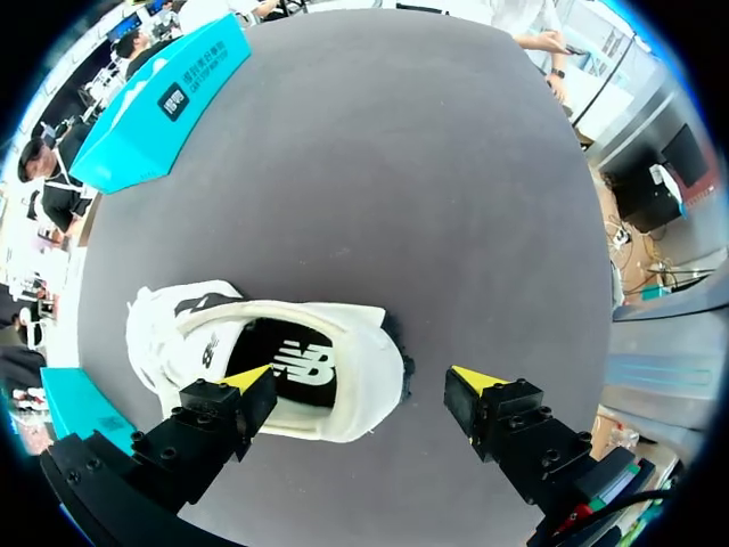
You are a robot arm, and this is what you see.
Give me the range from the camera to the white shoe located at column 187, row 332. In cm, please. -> Looks like 12.6 cm.
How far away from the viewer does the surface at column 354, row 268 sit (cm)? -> I'd estimate 21.2 cm.
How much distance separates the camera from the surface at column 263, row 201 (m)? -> Looks like 0.231 m.
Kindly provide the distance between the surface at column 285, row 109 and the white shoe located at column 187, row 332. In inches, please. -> That's roughly 11.7 in.
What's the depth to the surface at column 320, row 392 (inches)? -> 5.9 in.
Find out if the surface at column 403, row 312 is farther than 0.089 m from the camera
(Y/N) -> Y
